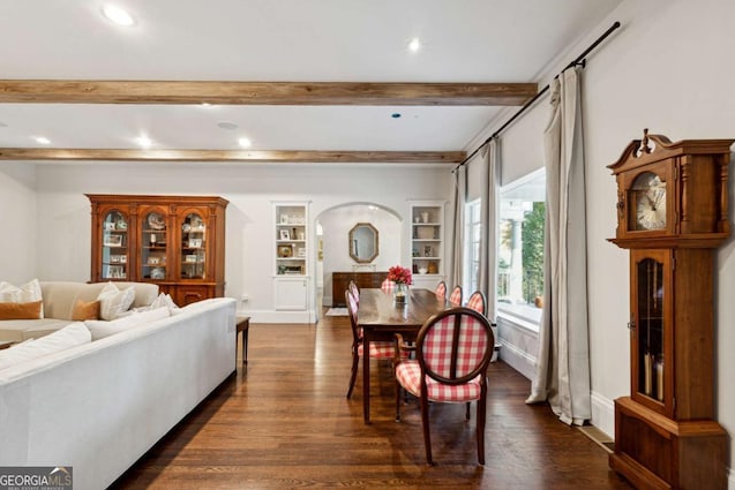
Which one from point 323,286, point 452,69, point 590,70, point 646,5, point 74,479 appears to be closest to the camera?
point 74,479

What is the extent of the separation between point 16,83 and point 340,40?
10.5 feet

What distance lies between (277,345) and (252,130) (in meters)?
2.99

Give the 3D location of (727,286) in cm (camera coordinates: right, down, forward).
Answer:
(173, 20, 168)

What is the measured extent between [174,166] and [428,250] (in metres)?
5.07

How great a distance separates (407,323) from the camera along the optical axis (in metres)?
2.61

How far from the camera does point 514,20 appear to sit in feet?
8.06

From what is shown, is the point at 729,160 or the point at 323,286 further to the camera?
the point at 323,286

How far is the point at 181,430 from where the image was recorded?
8.25ft

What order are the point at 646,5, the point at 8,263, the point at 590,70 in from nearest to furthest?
the point at 646,5, the point at 590,70, the point at 8,263

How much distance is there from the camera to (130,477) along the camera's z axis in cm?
198

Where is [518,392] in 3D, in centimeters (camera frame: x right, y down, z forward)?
(140, 137, 324)

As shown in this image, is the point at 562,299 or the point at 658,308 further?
the point at 562,299

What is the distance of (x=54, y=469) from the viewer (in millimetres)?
1507

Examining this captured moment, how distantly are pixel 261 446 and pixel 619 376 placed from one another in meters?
2.42

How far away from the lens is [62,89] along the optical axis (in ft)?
11.0

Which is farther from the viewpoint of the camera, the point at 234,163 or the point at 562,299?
the point at 234,163

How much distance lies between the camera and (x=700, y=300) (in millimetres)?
1666

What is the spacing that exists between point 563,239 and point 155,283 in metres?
6.14

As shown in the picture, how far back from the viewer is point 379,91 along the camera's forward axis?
3375 mm

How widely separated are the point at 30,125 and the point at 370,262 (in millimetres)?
6699

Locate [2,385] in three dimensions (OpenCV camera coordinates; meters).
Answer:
(-1.35, 0.52, 1.29)

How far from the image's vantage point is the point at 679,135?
191cm
